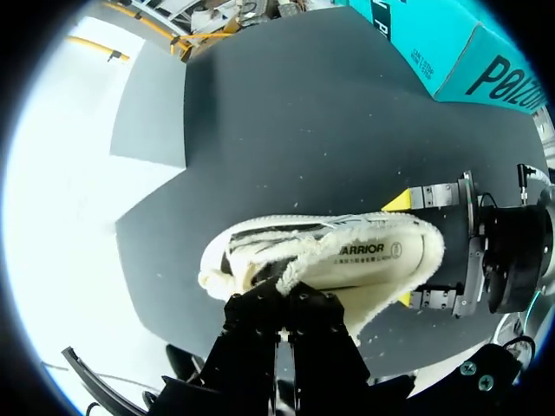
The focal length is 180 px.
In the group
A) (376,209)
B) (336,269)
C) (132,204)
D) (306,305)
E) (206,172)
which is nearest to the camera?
(306,305)

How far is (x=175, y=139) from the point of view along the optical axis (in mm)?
248

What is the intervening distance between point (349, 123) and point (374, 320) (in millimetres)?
242

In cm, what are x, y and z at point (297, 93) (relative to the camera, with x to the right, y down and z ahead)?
(2.0, -15.8, 20.5)

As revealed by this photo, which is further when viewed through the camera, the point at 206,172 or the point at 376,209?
the point at 206,172

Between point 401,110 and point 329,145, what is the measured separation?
4.26 inches

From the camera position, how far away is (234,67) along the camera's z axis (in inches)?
9.30

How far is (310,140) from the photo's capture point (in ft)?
0.665

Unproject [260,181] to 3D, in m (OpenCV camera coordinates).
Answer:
(-0.027, -0.039, 0.224)

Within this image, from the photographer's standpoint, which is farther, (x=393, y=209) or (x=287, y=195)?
(x=287, y=195)

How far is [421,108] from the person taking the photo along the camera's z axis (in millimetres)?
153

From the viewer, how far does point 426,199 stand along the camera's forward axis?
13.0cm

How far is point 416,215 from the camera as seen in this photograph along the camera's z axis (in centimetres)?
16.6

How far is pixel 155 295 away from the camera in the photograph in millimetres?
317

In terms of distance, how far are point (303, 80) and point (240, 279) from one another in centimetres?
25.0

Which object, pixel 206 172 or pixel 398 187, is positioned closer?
pixel 398 187

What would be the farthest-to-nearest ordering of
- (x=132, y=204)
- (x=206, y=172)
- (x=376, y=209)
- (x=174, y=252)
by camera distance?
(x=132, y=204) > (x=174, y=252) > (x=206, y=172) > (x=376, y=209)

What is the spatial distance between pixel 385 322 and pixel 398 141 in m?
0.221

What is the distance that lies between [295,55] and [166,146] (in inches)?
9.49

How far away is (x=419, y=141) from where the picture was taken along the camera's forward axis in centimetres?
15.9

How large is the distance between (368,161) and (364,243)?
0.093 meters

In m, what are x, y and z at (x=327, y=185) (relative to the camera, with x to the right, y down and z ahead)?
(0.050, -0.030, 0.198)

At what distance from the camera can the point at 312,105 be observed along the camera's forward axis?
20.0 centimetres
